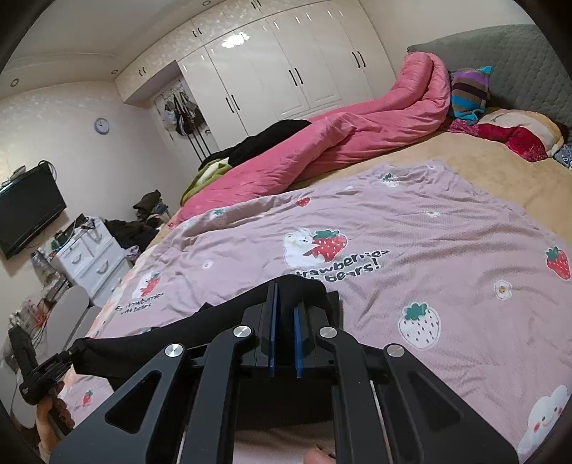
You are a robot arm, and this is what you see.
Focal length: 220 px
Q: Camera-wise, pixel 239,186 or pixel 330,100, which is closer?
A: pixel 239,186
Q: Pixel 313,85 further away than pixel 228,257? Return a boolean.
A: true
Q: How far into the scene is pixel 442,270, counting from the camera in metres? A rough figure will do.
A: 0.3 metres
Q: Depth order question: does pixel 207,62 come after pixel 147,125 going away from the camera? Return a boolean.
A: false
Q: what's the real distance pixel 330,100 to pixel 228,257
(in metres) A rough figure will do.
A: 2.3 metres
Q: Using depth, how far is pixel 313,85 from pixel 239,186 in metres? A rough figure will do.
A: 2.0 metres
